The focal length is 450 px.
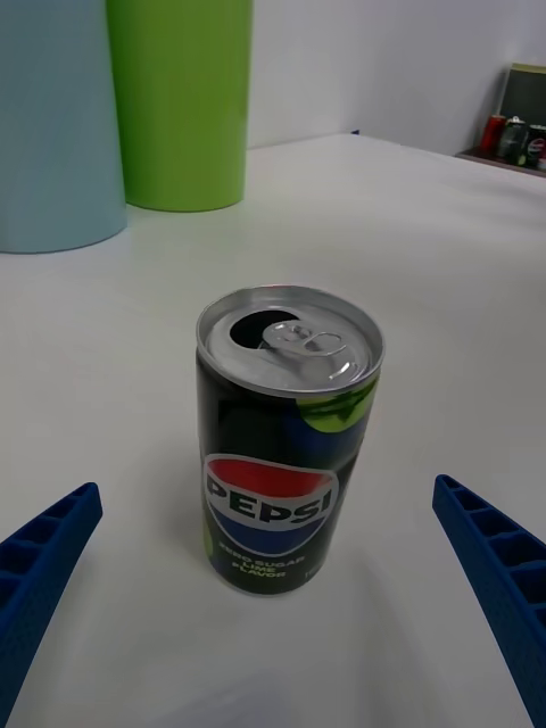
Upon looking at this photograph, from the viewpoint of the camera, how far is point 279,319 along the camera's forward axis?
0.442ft

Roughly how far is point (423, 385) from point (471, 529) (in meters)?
0.16

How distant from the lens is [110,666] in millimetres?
147

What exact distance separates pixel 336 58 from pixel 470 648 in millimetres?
889

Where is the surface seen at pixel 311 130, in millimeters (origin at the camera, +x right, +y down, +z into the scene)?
(73, -433, 815)

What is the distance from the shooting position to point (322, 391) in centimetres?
11.0

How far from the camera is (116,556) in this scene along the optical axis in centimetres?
17.6

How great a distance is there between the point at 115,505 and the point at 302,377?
0.406 ft

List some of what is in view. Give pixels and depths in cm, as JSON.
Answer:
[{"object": "can", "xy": [287, 438], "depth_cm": 11.6}]

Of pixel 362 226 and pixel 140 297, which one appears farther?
pixel 362 226

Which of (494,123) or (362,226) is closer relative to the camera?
(362,226)

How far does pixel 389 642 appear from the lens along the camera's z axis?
0.521 ft

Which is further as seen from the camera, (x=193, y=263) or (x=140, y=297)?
(x=193, y=263)

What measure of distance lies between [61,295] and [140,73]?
224 millimetres

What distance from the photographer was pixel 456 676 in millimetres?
152

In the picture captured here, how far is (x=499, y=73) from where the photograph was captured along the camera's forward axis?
4.354ft

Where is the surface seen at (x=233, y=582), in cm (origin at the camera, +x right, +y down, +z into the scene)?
(-1.4, 8.2, 16.8)

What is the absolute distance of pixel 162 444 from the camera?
0.732ft
